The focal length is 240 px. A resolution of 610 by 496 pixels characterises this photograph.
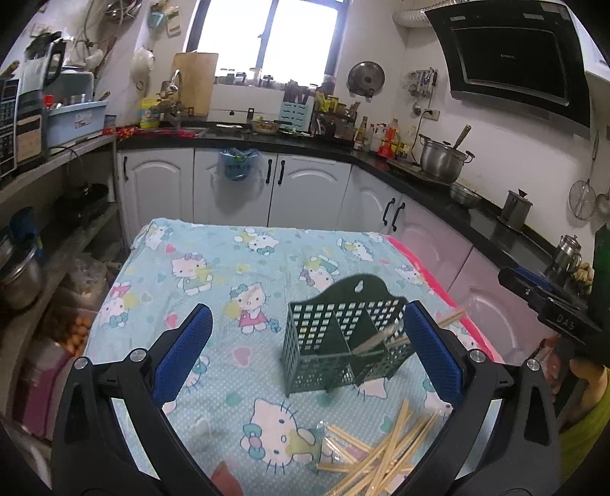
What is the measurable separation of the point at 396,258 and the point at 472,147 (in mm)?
971

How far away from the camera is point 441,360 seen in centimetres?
7.1

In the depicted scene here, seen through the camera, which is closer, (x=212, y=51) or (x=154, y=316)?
(x=154, y=316)

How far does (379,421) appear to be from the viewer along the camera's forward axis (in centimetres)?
25.0

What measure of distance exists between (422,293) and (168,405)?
0.57 m

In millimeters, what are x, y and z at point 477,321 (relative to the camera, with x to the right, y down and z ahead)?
(501, 228, 517)

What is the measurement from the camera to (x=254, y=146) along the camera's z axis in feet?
3.41

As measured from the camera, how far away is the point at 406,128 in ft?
4.85

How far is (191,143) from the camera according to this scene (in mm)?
940

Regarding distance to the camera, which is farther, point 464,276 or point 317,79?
point 317,79

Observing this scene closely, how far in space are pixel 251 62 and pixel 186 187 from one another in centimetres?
107.2

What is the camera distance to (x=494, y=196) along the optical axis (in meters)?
0.91

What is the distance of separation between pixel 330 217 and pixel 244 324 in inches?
42.05

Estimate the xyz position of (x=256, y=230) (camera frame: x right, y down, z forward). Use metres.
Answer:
(-0.134, -0.035, 0.648)

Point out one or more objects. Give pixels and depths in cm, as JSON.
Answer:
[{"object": "dark green perforated utensil caddy", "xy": [343, 339], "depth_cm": 26.0}, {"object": "Hello Kitty tablecloth", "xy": [214, 282], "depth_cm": 43.8}]

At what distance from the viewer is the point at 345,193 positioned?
4.282 ft

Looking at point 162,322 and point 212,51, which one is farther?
point 212,51

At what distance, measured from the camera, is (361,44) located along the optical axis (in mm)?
1296
